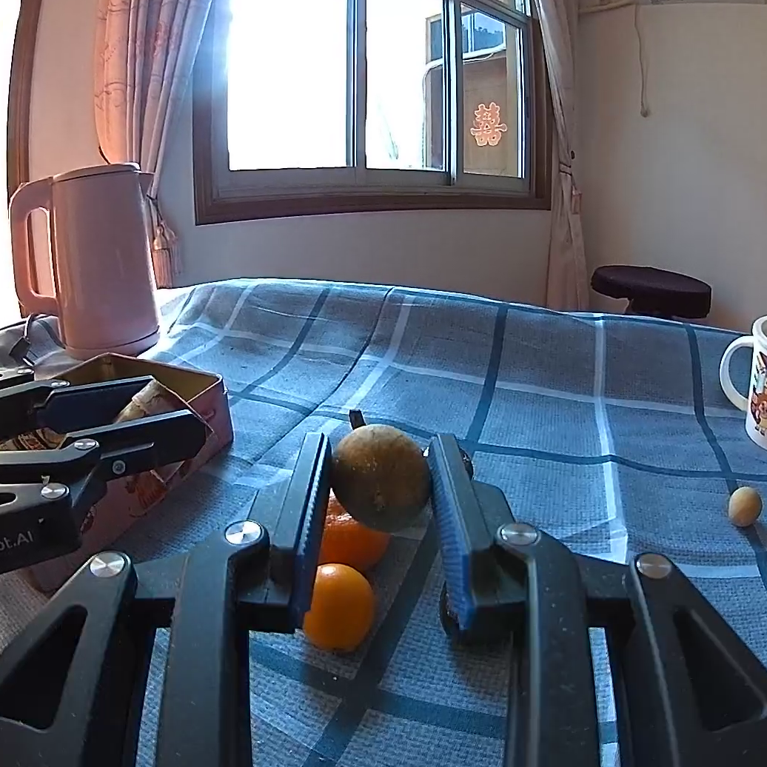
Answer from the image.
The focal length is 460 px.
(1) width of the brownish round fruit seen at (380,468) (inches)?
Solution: 1.1 in
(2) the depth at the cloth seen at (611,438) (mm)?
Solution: 311 mm
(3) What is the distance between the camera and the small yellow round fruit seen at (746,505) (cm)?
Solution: 19.7 cm
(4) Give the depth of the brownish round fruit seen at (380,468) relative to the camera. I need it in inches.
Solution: 4.2 in
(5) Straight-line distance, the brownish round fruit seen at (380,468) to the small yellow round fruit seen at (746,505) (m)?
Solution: 0.259 m
